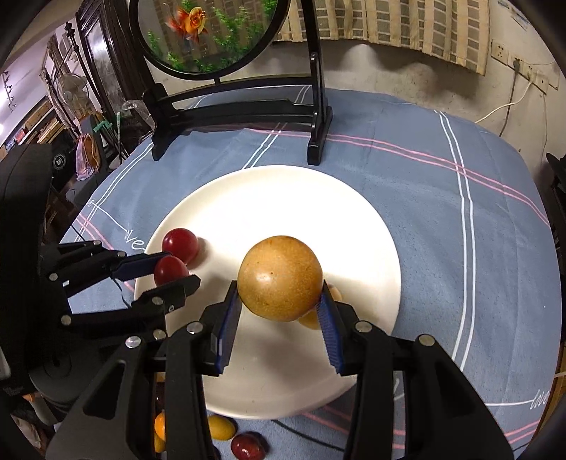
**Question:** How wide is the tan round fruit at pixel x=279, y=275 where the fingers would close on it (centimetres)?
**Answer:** about 4.2 cm

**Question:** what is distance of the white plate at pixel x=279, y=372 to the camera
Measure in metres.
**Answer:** about 0.150 m

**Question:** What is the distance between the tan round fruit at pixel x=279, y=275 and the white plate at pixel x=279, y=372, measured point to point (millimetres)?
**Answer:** about 108 mm

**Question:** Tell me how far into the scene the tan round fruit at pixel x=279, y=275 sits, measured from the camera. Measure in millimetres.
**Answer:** about 99 mm

